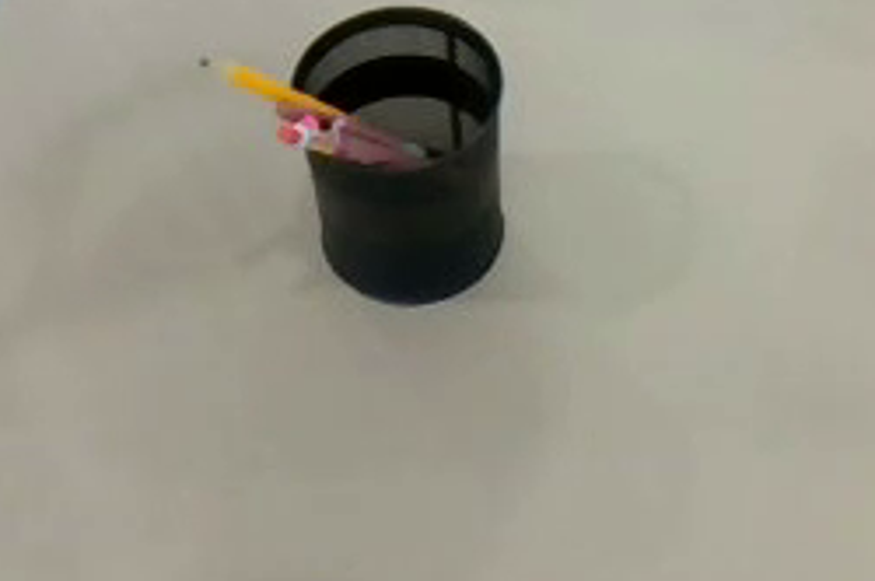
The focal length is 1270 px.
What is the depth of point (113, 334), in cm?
55.5
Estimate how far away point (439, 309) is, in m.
0.550
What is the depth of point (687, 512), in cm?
50.6
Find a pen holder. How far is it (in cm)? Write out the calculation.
Position in the image: (411, 236)
Edge pixels: (397, 8), (397, 302)
Size in the image = 302 - 8 = 294 px
True size ≈ 12.4 cm
Distance = focal length · true size / size in the image = 1270 · 12.4 / 294 = 53.6 cm
